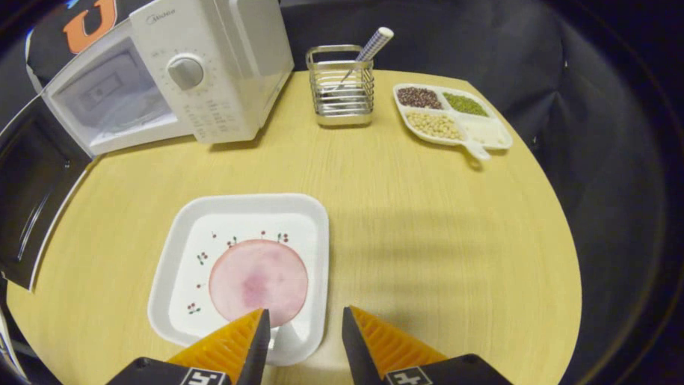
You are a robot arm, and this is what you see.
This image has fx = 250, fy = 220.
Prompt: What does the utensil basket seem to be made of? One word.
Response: Metal

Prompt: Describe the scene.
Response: A pale wooden table holds a white microwave with its door open, a metal wire basket with a utensil in it, and a divided white dish of what look like beans or grains. Nearer the camera, a round pink slice sits on a white plate with a small cherry pattern. The gripper's orange and black fingers show at the bottom, and dark material surrounds the table.

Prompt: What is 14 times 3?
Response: 14 times 3 is 42.

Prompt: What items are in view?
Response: Microwave, wire basket with a utensil, divided dish, plate with a pink disc, table, gripper fingers.

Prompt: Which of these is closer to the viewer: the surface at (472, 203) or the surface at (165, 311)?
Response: The surface at (165, 311)

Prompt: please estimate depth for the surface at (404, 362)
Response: Approximately 7.5 cm

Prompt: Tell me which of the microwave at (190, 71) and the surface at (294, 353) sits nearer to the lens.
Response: The surface at (294, 353)

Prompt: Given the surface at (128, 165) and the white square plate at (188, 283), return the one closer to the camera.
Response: The white square plate at (188, 283)

